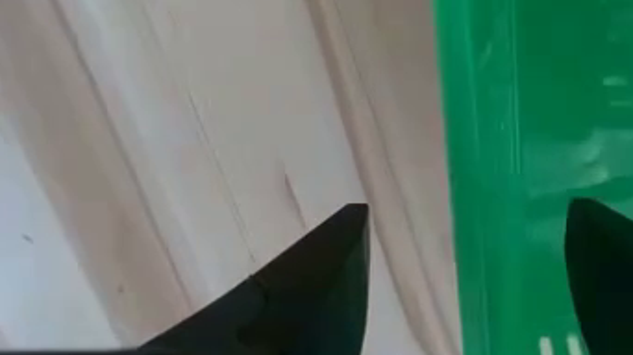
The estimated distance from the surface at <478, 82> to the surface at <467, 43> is 1.3 centimeters.
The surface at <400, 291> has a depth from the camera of 22.2 centimeters.
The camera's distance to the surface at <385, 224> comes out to 21.3 centimeters.
